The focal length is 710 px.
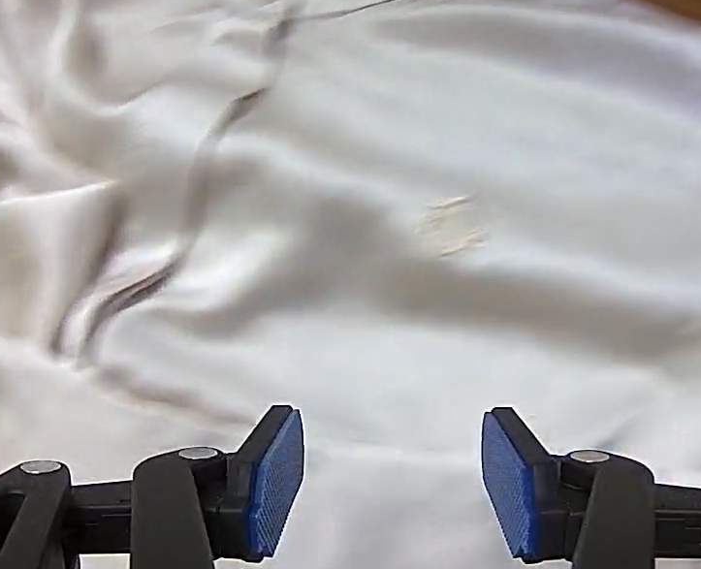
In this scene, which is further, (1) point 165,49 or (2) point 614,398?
(1) point 165,49

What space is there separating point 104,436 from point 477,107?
7.21 inches

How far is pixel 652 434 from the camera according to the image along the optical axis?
0.227 meters

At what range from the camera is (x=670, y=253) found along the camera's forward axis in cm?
24.3

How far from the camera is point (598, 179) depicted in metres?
0.256

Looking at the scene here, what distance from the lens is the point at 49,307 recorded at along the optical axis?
0.259 m

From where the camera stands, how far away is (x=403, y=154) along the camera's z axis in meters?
0.266

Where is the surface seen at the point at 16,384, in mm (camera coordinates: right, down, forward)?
(-125, 38, 251)

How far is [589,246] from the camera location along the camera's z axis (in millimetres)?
249

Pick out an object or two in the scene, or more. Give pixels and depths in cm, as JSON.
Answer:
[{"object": "shirt", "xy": [461, 174], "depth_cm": 26.2}]

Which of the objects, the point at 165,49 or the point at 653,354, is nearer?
the point at 653,354

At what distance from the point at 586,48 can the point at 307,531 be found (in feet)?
0.683

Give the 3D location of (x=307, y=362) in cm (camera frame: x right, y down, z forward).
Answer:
(-1.4, 2.6, 24.4)

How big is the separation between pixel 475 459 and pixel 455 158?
0.109 meters

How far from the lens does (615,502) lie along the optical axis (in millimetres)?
82

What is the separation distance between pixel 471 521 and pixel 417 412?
0.040 meters

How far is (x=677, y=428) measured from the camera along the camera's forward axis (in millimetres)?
227
